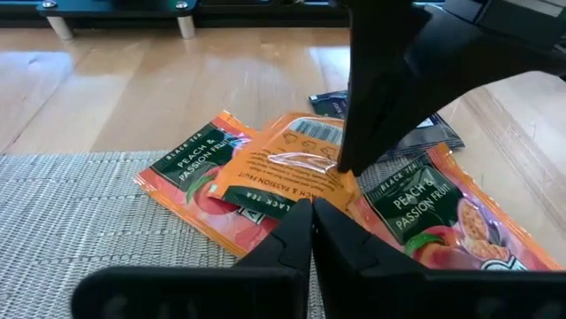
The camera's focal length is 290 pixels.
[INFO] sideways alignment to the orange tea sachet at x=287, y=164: left 0.9 cm
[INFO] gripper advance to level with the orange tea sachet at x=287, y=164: 3.6 cm
